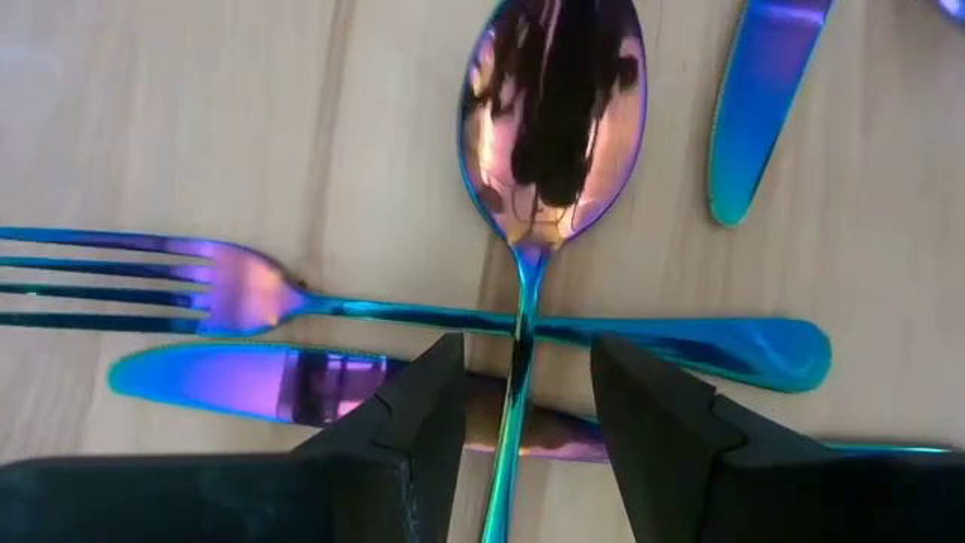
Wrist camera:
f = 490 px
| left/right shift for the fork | left: 73 millimetres |
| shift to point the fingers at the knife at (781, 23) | right: 65 millimetres / up: 74 millimetres |
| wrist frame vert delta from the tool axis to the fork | up: 8 millimetres |
